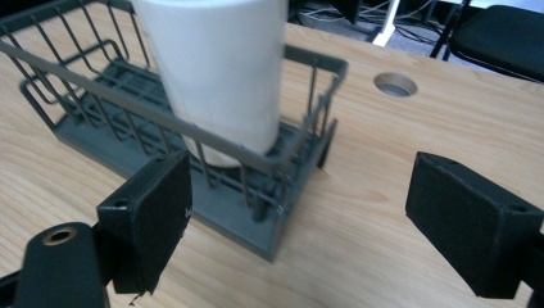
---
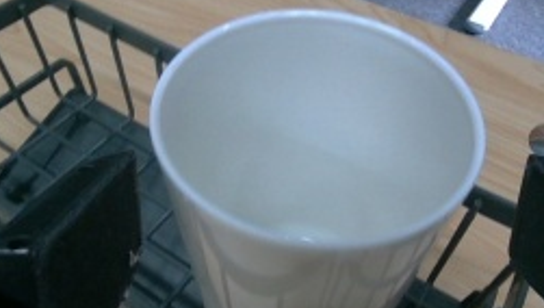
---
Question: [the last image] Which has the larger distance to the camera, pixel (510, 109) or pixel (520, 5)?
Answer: pixel (520, 5)

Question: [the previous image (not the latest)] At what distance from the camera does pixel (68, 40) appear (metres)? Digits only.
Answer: 0.388

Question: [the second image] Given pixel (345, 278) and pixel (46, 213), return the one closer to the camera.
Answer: pixel (46, 213)

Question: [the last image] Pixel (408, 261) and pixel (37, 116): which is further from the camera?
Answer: pixel (37, 116)

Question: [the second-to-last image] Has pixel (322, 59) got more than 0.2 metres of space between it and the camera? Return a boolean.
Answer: false

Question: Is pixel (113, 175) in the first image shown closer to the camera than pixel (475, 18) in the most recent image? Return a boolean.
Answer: true

